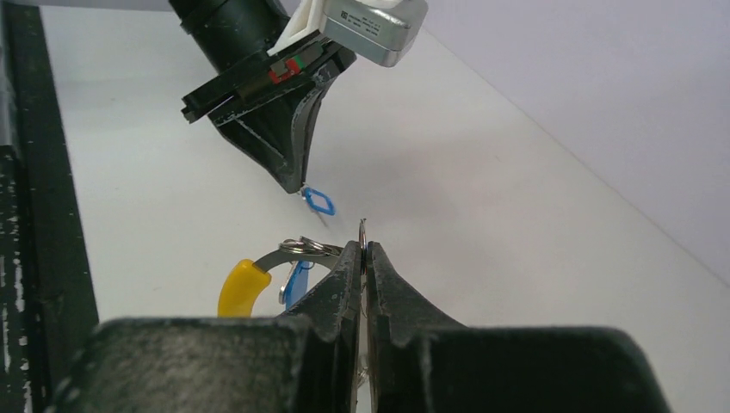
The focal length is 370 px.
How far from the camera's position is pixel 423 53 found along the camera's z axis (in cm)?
76.5

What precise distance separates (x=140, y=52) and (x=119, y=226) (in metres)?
0.305

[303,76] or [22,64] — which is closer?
[303,76]

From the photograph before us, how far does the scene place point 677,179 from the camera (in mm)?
536

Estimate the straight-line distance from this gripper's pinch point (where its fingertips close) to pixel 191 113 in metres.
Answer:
0.155

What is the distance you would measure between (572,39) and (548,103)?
0.109m

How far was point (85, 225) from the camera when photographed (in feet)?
1.039

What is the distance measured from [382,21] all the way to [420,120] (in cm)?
43.1

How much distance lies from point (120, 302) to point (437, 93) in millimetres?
568

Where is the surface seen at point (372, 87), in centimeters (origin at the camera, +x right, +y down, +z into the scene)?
(0.7, -19.9, 61.6)

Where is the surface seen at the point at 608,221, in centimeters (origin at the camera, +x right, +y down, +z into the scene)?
(35.4, 2.2, 54.2)

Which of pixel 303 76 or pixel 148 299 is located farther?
pixel 148 299

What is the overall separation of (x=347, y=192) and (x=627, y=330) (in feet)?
1.153

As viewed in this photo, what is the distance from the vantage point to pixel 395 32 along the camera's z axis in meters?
0.167

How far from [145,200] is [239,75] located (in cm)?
21.3

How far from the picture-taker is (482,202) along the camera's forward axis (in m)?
0.492

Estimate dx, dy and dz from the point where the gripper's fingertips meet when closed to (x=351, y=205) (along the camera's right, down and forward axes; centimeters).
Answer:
(-1.7, -1.9, 27.1)

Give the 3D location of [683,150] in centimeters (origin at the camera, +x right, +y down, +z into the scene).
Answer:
(45.0, -8.1, 52.2)

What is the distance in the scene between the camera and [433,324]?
0.071m

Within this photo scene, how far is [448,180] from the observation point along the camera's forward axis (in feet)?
1.646

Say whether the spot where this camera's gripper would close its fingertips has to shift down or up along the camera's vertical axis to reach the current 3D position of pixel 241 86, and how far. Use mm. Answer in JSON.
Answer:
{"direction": "up", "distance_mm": 86}

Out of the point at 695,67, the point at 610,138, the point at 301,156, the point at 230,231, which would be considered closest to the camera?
the point at 301,156

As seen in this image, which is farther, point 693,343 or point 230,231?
point 693,343

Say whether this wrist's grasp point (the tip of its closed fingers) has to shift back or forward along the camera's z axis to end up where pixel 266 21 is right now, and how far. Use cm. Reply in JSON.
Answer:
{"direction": "forward", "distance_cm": 5.8}

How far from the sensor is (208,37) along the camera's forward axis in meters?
0.207

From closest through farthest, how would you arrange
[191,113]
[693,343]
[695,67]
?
[191,113] < [693,343] < [695,67]

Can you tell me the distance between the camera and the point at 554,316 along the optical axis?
0.394 meters
